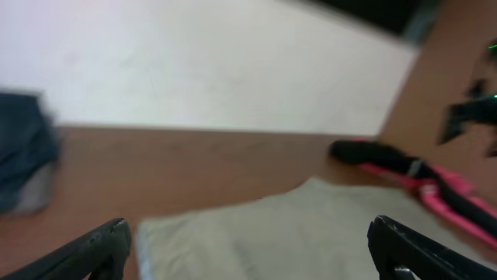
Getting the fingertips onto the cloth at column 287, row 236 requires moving 0.059 metres to the right, 0.233 metres down and 0.214 metres forward.
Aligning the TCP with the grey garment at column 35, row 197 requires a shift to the left.
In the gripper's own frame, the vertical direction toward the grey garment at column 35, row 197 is down.
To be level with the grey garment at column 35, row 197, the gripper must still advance 0.178 metres.
